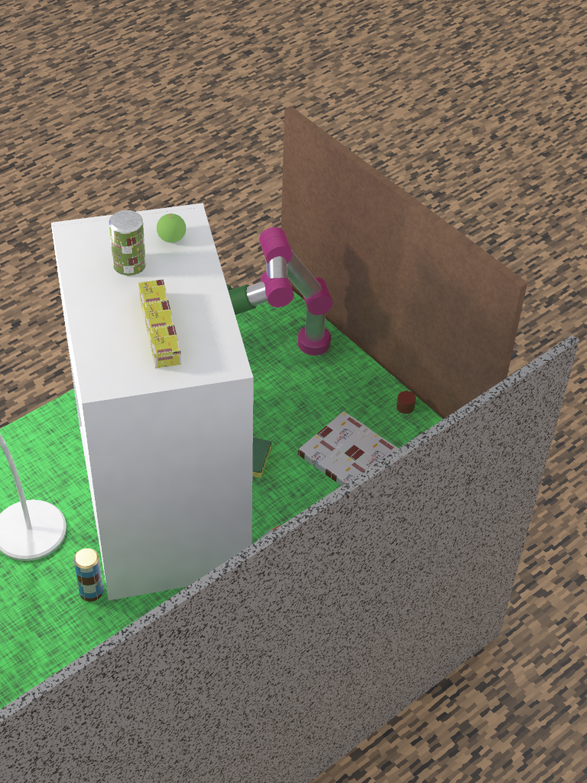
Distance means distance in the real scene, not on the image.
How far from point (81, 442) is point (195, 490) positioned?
0.607 m

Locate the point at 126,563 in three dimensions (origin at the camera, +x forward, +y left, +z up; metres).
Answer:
(2.830, 0.355, -0.367)

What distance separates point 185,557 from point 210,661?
382 millimetres

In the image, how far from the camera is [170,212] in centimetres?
279.4

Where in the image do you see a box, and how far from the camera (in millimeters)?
[159, 323], 2520 millimeters

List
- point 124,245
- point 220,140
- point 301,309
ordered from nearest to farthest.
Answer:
point 124,245 < point 301,309 < point 220,140

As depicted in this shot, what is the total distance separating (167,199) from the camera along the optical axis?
4790 millimetres

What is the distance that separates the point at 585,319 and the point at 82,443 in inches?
77.56

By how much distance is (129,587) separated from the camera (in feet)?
9.506

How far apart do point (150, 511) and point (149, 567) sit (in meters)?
0.196

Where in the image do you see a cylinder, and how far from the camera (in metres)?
(406, 402), 3.282 metres

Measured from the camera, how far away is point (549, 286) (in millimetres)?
4542

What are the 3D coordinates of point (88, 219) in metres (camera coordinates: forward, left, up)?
(2.771, 0.427, 0.357)

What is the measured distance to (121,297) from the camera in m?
2.619

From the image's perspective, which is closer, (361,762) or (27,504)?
(27,504)

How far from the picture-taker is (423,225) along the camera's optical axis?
3009mm

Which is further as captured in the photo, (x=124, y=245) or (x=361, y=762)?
(x=361, y=762)

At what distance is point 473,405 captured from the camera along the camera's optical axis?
263.0 cm

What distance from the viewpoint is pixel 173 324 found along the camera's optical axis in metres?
2.520
